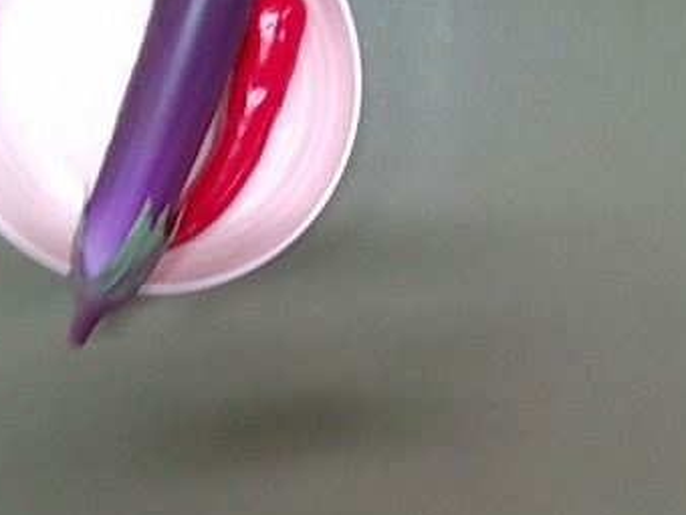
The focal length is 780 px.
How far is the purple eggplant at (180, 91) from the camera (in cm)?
32.0
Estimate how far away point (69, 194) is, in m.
0.38
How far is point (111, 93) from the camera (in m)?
0.38
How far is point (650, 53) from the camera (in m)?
0.41
